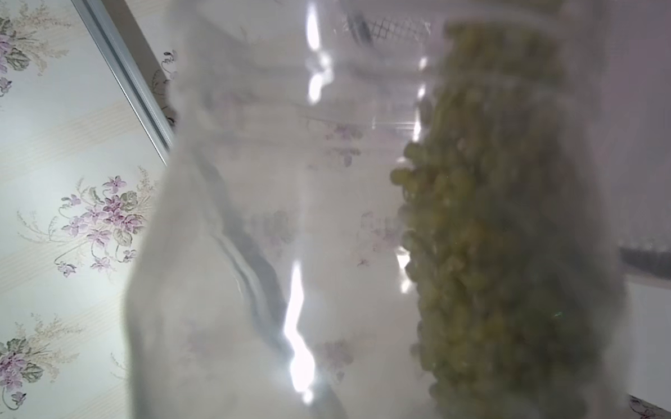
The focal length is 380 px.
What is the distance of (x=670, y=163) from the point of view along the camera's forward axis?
0.11 metres

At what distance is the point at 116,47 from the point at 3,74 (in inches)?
5.67

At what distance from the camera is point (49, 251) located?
1.783 feet

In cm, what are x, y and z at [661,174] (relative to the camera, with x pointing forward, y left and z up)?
(11.0, -10.2, 1.0)

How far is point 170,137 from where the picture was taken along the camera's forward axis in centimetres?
55.1

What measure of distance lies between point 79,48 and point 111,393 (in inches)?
17.51

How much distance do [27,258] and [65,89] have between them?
0.708 feet

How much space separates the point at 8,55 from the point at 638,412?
965 mm

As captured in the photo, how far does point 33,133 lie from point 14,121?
0.075ft

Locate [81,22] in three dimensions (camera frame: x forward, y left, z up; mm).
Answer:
(556, 329, 227)

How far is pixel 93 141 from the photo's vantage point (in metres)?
0.56

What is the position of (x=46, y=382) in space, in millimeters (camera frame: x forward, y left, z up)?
(536, 389, -224)

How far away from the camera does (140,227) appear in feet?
1.87

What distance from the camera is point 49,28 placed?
54.7 centimetres

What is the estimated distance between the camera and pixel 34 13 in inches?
21.40

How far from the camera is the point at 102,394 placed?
55.0 centimetres

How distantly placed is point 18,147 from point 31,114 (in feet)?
0.14

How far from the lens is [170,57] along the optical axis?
58.4cm
